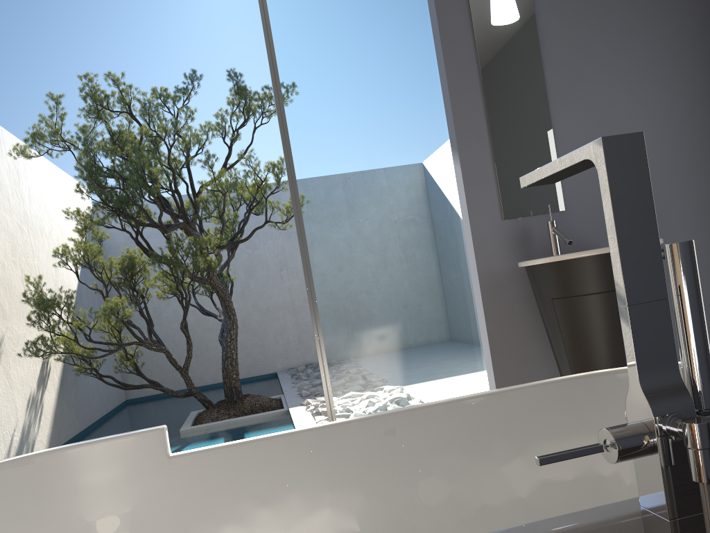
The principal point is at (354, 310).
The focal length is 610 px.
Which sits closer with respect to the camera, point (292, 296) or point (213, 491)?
point (213, 491)

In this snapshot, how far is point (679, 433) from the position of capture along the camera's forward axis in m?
0.67

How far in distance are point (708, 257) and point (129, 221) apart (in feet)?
14.1

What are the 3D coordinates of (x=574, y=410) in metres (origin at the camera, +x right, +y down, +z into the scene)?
(0.59, 0.27, 1.64)

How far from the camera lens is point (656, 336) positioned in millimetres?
708

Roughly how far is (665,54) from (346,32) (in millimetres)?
1785

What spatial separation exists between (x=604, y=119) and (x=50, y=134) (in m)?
4.26

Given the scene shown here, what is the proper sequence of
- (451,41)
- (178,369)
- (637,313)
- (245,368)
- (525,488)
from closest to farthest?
(637,313), (525,488), (451,41), (178,369), (245,368)

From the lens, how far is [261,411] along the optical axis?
586cm

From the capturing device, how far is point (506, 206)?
3.26 meters

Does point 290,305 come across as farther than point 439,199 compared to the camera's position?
Yes

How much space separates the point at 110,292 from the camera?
28.4 feet

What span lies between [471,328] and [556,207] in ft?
2.62

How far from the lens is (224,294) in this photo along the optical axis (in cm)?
608

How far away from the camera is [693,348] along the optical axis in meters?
0.71

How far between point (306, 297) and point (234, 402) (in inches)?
131

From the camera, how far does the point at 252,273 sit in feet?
29.4

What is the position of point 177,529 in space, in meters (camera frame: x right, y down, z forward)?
(-0.43, 0.53, 1.48)

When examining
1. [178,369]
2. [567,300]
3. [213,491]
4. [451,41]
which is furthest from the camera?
[178,369]

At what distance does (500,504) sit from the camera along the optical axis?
160 cm

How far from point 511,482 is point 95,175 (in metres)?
4.18

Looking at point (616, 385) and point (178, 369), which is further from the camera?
point (178, 369)

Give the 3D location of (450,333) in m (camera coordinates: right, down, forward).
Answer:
(0.52, 0.12, 3.35)
